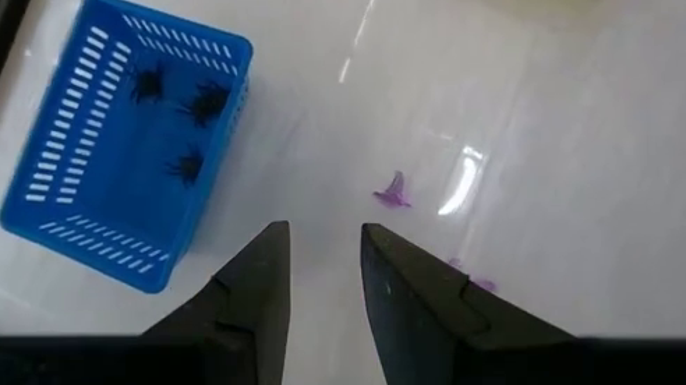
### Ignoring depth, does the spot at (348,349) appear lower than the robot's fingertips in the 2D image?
yes

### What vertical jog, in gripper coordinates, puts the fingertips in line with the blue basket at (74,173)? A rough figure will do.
6 centimeters down

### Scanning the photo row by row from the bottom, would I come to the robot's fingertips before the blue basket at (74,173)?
yes

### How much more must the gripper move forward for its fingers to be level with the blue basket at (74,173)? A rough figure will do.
approx. 19 centimeters

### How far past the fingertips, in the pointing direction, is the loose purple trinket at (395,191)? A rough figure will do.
approx. 17 centimeters

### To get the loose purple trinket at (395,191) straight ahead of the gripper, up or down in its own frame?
down

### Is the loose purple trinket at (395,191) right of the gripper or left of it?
right

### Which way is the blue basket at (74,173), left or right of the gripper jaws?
left

